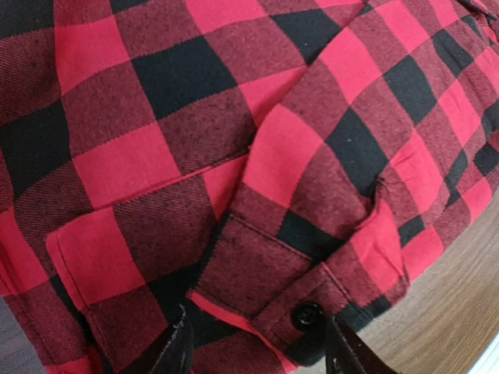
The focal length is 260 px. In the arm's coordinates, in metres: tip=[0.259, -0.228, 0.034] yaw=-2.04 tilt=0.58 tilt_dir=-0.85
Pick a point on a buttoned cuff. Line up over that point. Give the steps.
Buttoned cuff: pixel (312, 312)
Going straight down, the gripper lands at: (255, 325)
Offset right in the picture ≈ 0.020 m
Offset up in the picture ≈ 0.007 m
Picture right, in the arm's axes = (cos(yaw), sin(yaw)) = (cos(-2.04), sin(-2.04)) = (-0.452, -0.892)
Picture up, in the arm's axes = (-sin(yaw), cos(yaw)) = (0.892, -0.452)
Move = offset right × picture right + offset up × picture up = 0.020 × (-0.452, -0.892) + 0.007 × (0.892, -0.452) = (-0.003, -0.021) m
Target = tip + move = (0.259, -0.228) + (-0.003, -0.021) = (0.256, -0.249) m
Distance to move = √((-0.003)² + (-0.021)²) = 0.021 m
Lined up before moving (within 0.02 m)? 0.021 ≥ 0.02, so no
